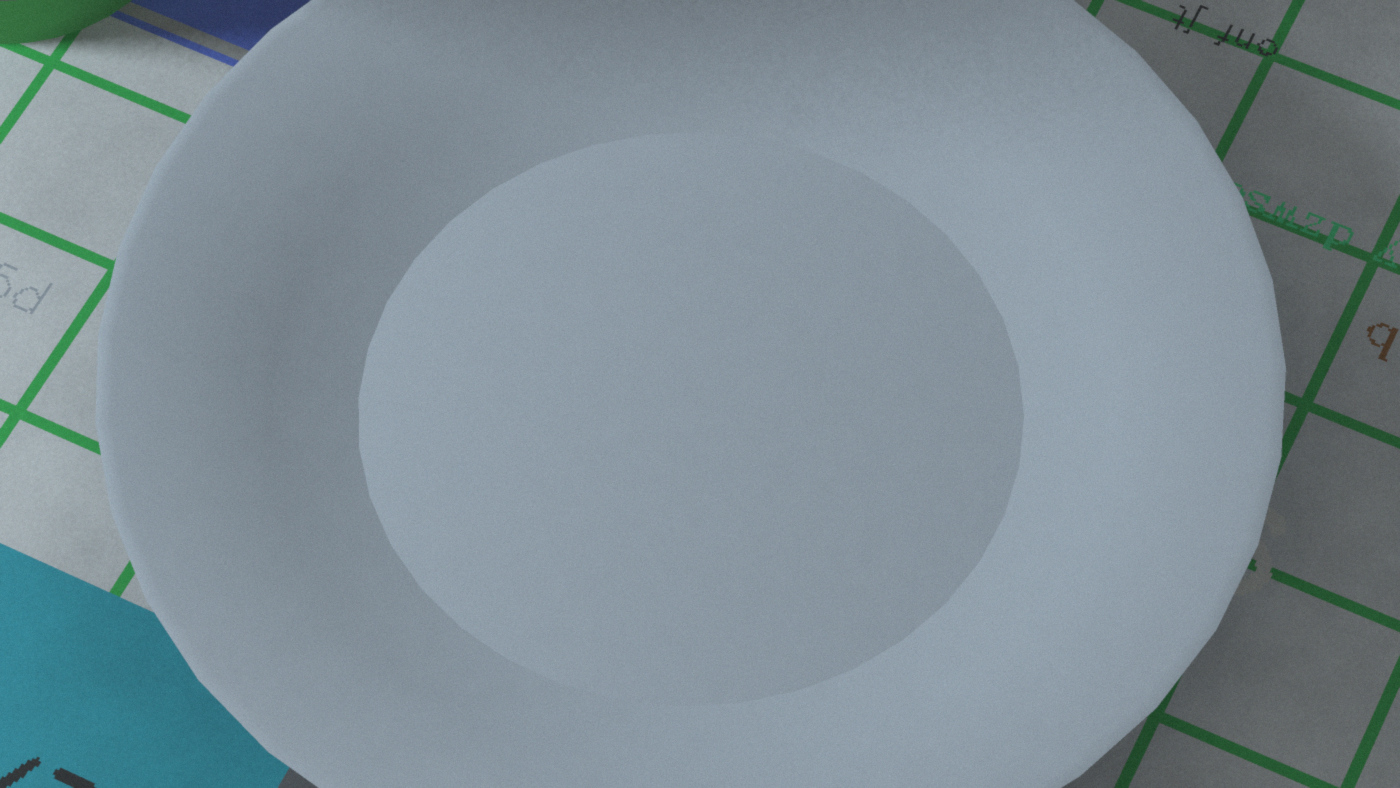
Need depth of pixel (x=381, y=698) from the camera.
Depth: 72.2 cm.
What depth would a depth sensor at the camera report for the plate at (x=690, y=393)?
It's about 76.7 cm away.
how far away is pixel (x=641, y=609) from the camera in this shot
Estimated at 74.2 cm.
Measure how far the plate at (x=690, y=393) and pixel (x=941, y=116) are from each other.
8.0 cm or so.
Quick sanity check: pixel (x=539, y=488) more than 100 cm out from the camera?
No.
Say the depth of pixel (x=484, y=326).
Somewhere near 77.5 cm.
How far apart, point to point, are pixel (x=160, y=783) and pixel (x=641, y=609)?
Estimated: 9.6 cm.
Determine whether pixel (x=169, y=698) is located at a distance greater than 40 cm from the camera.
Yes.
